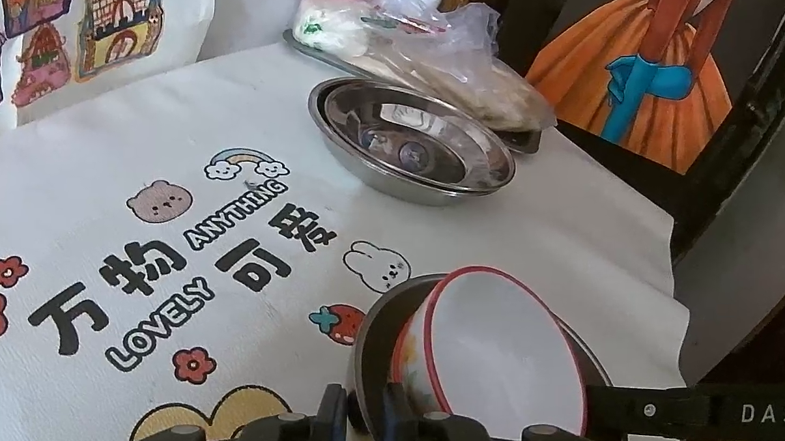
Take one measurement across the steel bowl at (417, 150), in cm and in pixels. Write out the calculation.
Physical span ≈ 15.7 cm
Edges: (309, 111), (508, 181)
Span in pixels = √((508 − 309)² + (181 − 111)²) = 211 px
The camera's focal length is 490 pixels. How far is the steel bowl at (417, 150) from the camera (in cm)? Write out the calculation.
Distance = focal length × physical span ÷ span in pixels = 490 × 15.7 ÷ 211 = 36.5 cm
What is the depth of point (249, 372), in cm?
20.8
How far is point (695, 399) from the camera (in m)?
0.13
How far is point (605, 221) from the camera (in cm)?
44.7
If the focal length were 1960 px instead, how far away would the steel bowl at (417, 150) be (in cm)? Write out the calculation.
Distance = focal length × physical span ÷ span in pixels = 1960 × 15.7 ÷ 211 = 145.8 cm
